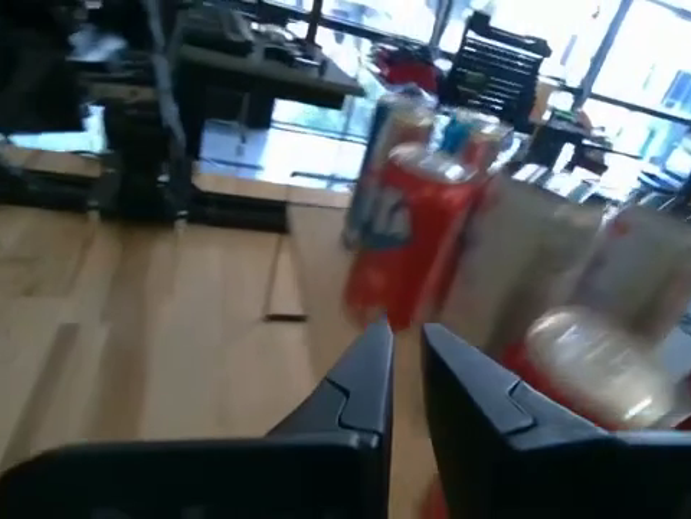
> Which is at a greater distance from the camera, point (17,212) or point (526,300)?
point (17,212)
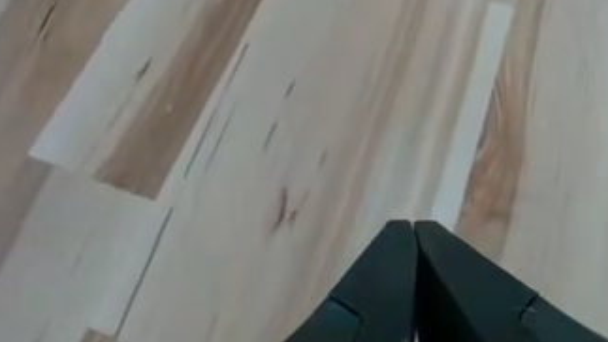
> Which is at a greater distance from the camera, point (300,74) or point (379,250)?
point (300,74)
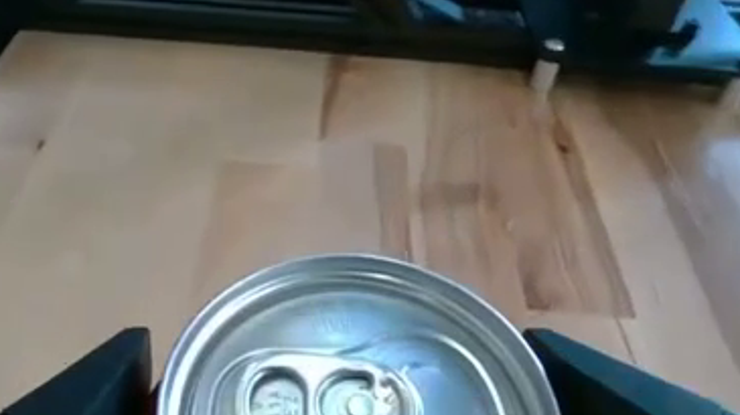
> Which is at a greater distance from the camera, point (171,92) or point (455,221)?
point (171,92)
